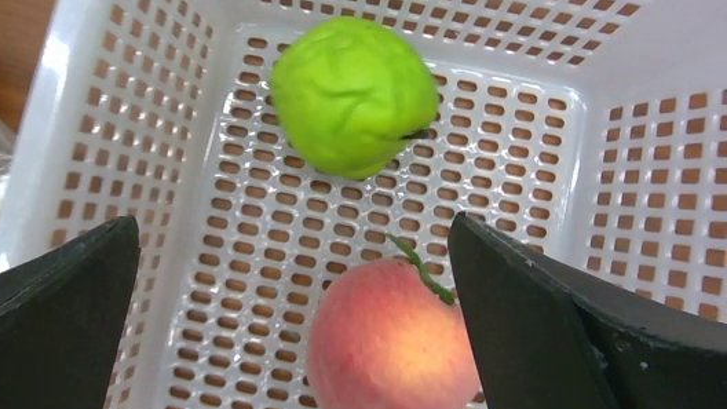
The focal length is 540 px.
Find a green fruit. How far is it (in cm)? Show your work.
Position in the image: (355, 92)
Edge pixels: (292, 142), (411, 46)
Size in the image = sqrt((411 - 292)^2 + (142 - 46)^2) = 153 px
Physical size ≈ 6.4 cm
Depth = focal length * physical size / size in the image = 540 * 6.4 / 153 = 22.6 cm
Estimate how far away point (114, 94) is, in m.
0.203
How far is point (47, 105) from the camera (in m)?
0.177
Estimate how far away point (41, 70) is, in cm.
17.8
